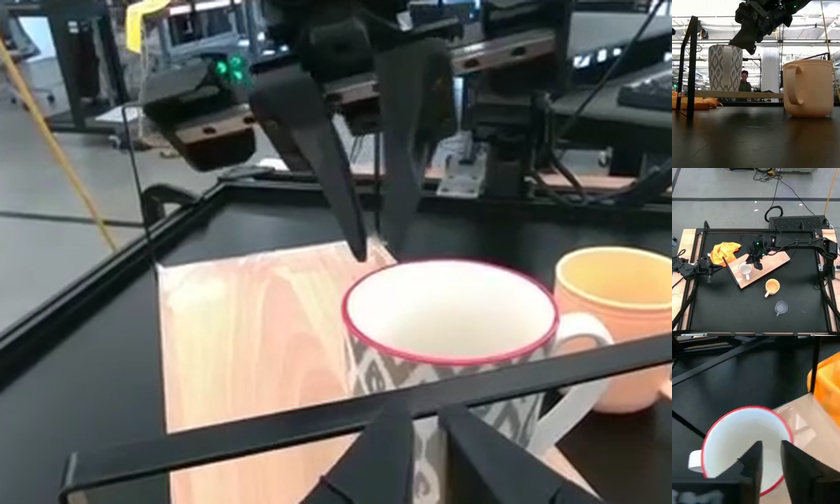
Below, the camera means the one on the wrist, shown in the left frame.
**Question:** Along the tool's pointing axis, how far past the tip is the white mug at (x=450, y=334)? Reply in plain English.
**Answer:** In the pointing direction, the distance still to close between the jaws and the white mug at (x=450, y=334) is 12.6 cm.

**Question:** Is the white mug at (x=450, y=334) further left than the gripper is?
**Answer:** Nope.

